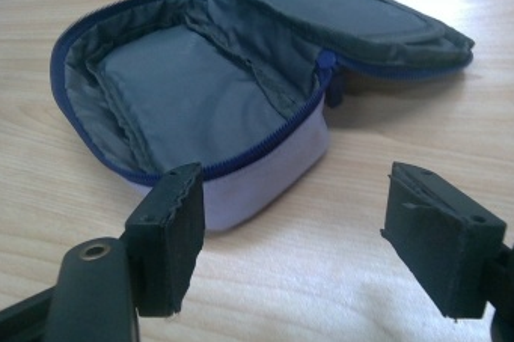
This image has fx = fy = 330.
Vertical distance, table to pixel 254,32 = 2.3 centimetres
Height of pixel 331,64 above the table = 3.9 centimetres
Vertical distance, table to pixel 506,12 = 0.0 centimetres
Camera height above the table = 15.0 centimetres
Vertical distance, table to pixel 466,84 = 0.0 centimetres
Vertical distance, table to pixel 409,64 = 3.5 centimetres
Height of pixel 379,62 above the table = 4.1 centimetres
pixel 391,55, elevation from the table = 4.2 centimetres
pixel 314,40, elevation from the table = 4.2 centimetres
